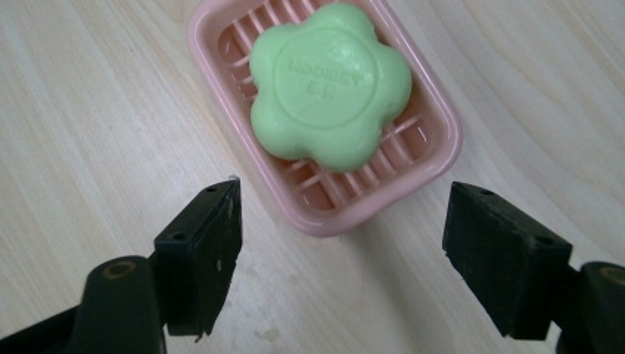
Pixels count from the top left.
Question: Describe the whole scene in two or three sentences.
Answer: A light green, flower-shaped bar of soap rests in a pink slatted dish on a pale wood-grain surface. Two black gripper fingers reach in from the lower left and lower right corners.

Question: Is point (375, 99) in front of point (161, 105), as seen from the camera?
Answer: Yes.

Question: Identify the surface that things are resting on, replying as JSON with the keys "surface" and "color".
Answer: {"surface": "wood-grain surface", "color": "pale beige"}

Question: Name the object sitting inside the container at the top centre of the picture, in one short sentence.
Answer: It is a light green, flower-shaped bar of soap.

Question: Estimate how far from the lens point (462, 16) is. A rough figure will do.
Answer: It's 17cm away.

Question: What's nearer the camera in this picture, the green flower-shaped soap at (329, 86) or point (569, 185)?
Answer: The nearer one is the green flower-shaped soap at (329, 86).

